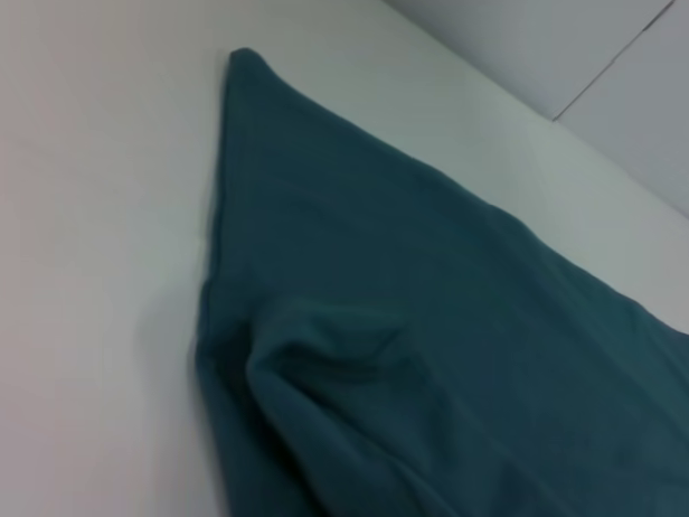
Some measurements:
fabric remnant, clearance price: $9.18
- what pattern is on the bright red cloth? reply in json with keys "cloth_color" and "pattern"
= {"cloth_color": "dark teal, not bright red", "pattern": "none, it looks plain"}
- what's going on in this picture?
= a dark teal piece of fabric with a fold in it is lying on a smooth white surface, with a pale grey area in the top corner.
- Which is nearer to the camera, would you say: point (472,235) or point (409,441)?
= point (409,441)
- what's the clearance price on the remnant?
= $9.18
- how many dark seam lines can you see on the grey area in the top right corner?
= just one
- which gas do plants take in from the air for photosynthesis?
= carbon dioxide
